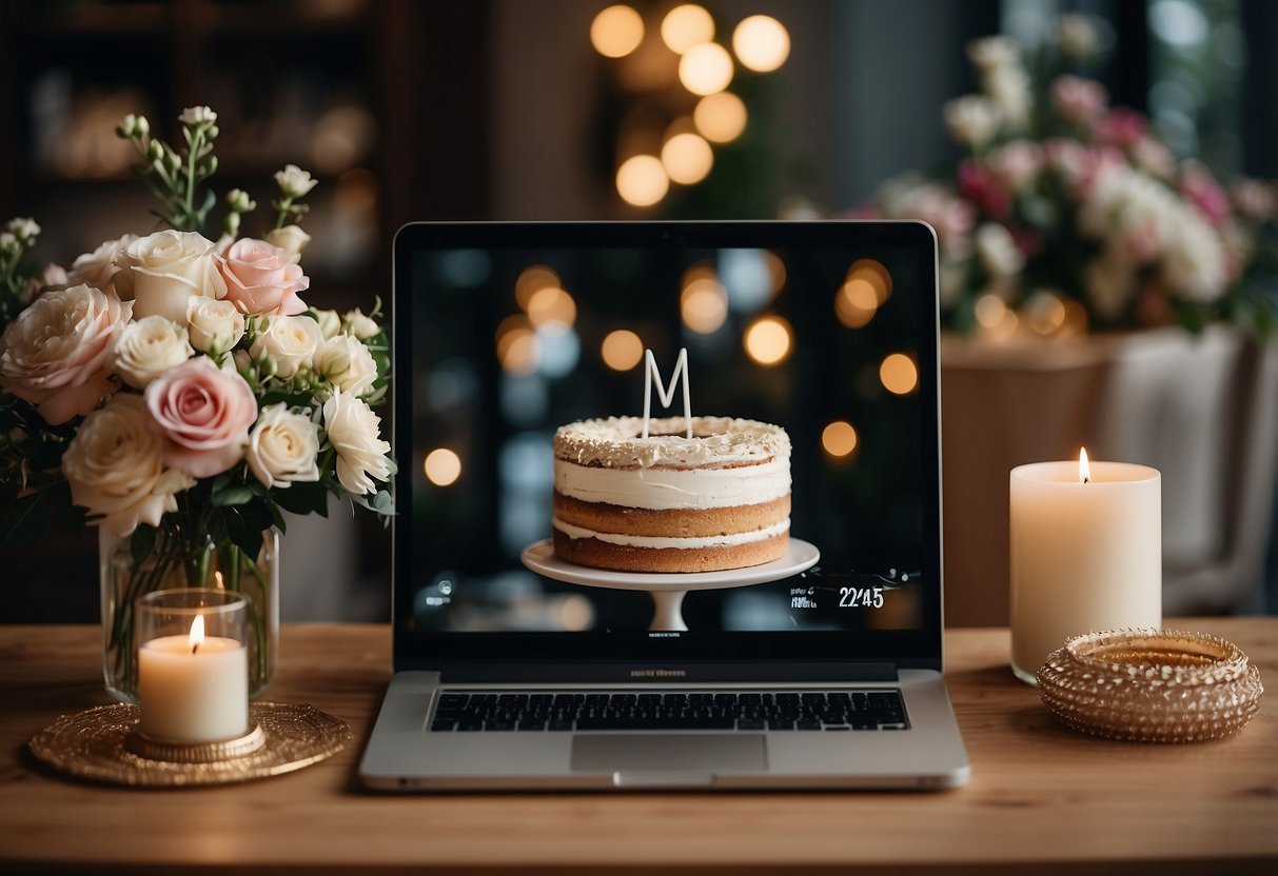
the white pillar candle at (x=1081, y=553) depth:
1.135 m.
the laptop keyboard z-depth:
1.072 m.
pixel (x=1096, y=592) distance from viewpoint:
1.138 m.
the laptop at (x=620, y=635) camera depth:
1.134 m.
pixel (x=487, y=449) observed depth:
1.163 m.
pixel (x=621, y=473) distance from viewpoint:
1.147 m.
